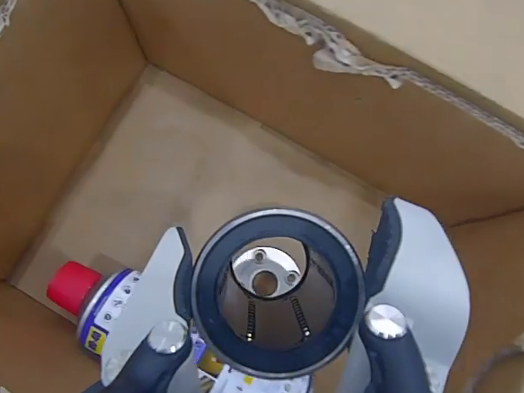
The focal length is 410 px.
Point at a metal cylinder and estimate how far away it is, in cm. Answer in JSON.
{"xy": [319, 342], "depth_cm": 10.8}
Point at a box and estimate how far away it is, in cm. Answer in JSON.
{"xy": [277, 80], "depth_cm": 25.5}
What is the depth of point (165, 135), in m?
0.334
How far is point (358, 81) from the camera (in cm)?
21.3
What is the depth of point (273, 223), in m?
0.110
